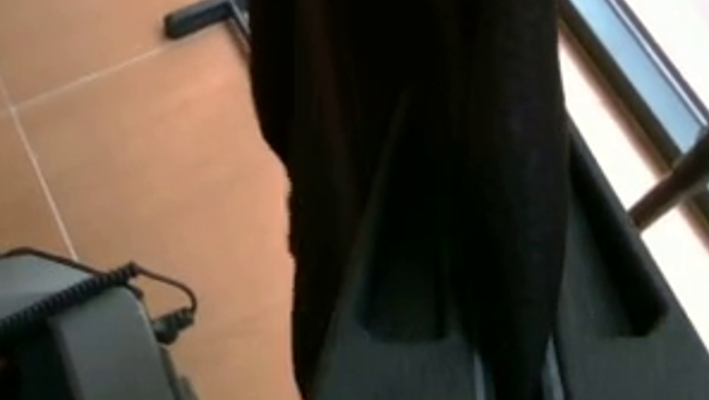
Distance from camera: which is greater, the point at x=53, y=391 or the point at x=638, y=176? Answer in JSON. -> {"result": "point at x=638, y=176"}
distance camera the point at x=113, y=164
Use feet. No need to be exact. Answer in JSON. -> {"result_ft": 4}
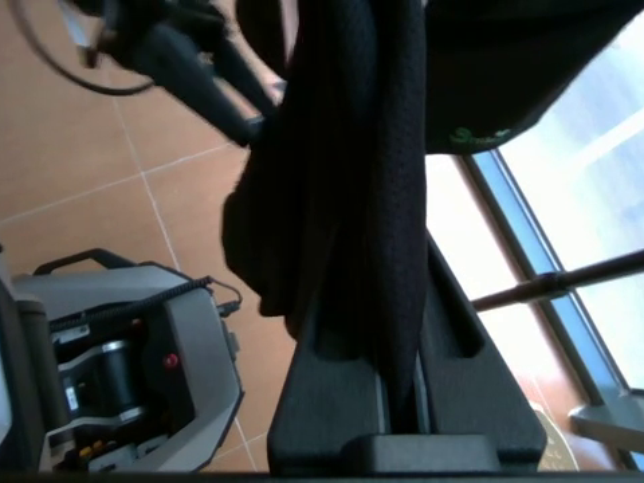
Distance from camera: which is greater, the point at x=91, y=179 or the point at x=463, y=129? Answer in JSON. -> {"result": "point at x=91, y=179"}
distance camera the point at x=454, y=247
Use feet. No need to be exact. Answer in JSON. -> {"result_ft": 4}
